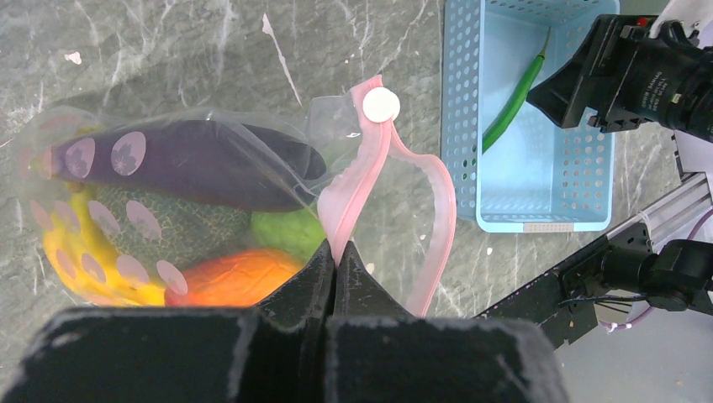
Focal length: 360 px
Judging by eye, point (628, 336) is 59.3 cm from the camera.
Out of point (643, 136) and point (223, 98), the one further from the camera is point (643, 136).
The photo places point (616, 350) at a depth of 58.2 cm.
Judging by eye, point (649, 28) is 29.4 cm from the camera.
